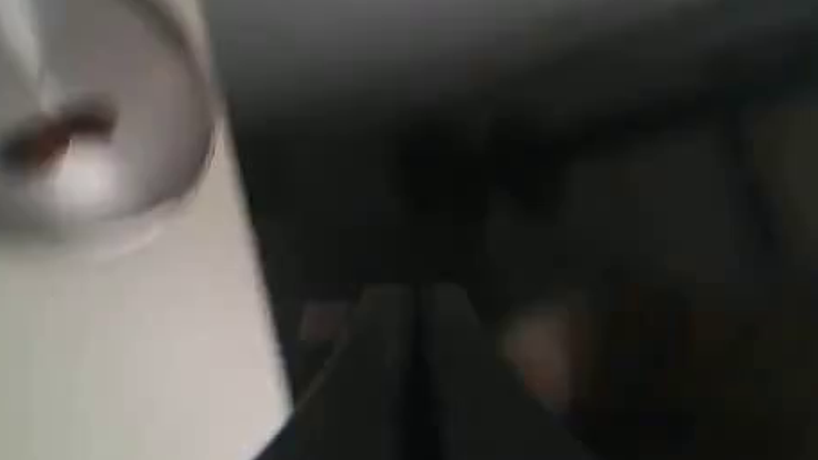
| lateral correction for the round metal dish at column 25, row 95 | Left. |
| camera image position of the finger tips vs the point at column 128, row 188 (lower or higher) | Lower. |
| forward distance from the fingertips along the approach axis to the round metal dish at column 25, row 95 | 12.5 inches. |
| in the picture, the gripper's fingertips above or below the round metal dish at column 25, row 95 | Below. |
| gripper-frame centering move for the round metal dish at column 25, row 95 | 7.4 inches left / 3.0 inches down. |
